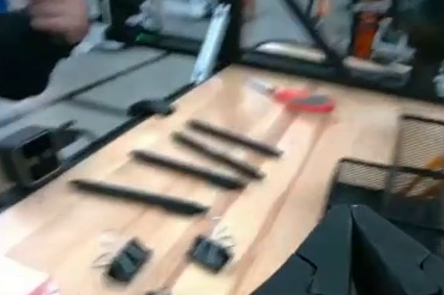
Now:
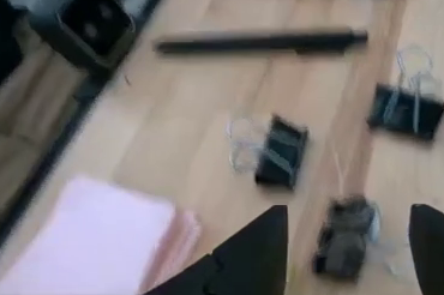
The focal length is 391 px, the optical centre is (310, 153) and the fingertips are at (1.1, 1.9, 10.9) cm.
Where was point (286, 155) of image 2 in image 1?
[132, 263]
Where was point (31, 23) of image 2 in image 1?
out of view
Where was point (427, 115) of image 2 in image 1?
[219, 258]
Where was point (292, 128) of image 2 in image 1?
[142, 249]
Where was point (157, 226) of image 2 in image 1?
[29, 285]
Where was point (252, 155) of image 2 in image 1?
[110, 260]
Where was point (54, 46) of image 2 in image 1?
[3, 165]
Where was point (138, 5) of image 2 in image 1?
[69, 155]
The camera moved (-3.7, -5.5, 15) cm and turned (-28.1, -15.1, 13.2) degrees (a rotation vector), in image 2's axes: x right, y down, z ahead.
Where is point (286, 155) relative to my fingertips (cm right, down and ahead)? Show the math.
In image 1: (132, 263)
Lens distortion: small
Without the rotation = (132, 263) rotated by (28.1, 15.1, -13.2) degrees = (255, 90)
Shift in y = 90 − 155 = -65 px
Pixels from centre = 90 − 153 = -63 px
Depth = (focal length × move down − pixels from centre × move ahead) / shift = (391 × (-5.5) − (-63) × 15) / (-65) = (-2150.5 − (-945)) / (-65) = -1205.5 / (-65) = 18.5 cm
Right of the camera = (x − centre x) × depth / focal length = (286 − 310) × 18.5 / 391 = -1.1 cm
Down from the camera = (y − centre y) × depth / focal length = (155 − 153) × 18.5 / 391 = 0.1 cm
Offset = (right, down, depth) − fingertips = (-1.1, 0.1, 18.5) − (1.1, 1.9, 10.9) = (-2.2, -1.8, 7.6) cm
Would closing now pinch that exact spot? no
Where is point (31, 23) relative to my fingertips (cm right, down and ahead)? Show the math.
In image 1: out of view, so can't triangulate
Estimated depth ≈ 21.8 cm
Right of the camera ≈ -15.7 cm
Down from the camera ≈ -7.4 cm
Offset = (right, down, depth) − fingertips = (-15.7, -7.4, 21.8) − (1.1, 1.9, 10.9) = (-16.8, -9.3, 10.9) cm
Would closing now pinch that exact spot? no
